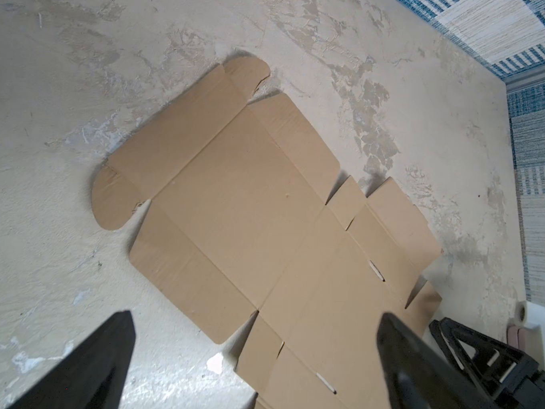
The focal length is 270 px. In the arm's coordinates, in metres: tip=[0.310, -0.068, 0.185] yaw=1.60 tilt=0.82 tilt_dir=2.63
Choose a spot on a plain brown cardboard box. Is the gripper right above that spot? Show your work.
Plain brown cardboard box: at (243, 244)
Going straight down, the gripper lands at: (166, 272)
Offset right in the image ≈ 0.076 m
Offset up in the image ≈ 0.021 m
Image right, in the arm's axes = (cos(yaw), sin(yaw)) = (cos(1.60), sin(1.60)) = (-0.029, 1.000)
Image up, in the arm's axes = (-sin(yaw), cos(yaw)) = (-1.000, -0.029)
Move = offset right × image right + offset up × image up = 0.076 × (-0.029, 1.000) + 0.021 × (-1.000, -0.029) = (-0.023, 0.075) m
Target = tip + move = (0.310, -0.068) + (-0.023, 0.075) = (0.287, 0.007) m
Distance to move = √((-0.023)² + 0.075²) = 0.078 m
Lined up (within 0.02 m)? 0.078 ≥ 0.02, so no
